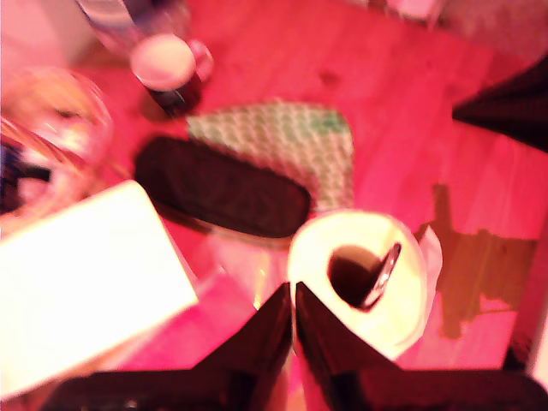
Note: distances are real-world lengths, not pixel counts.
Euclidean point 256,189–point 434,56 - 369 millimetres
depth of point 129,354 - 456 millimetres
lens-to-point 266,106 distance - 529 millimetres
